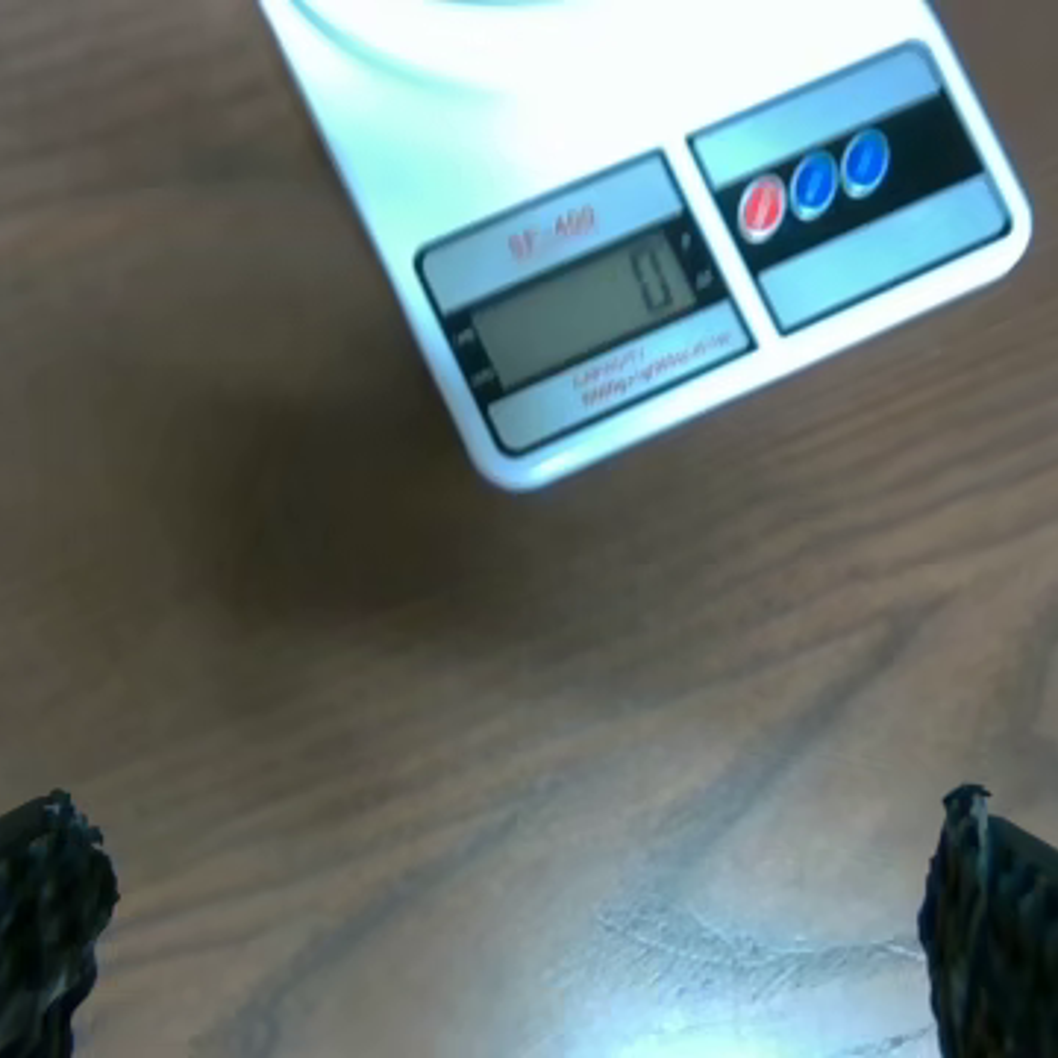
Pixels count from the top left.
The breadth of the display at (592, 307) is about 0.8 inches.
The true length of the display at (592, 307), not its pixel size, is 2.1 inches.
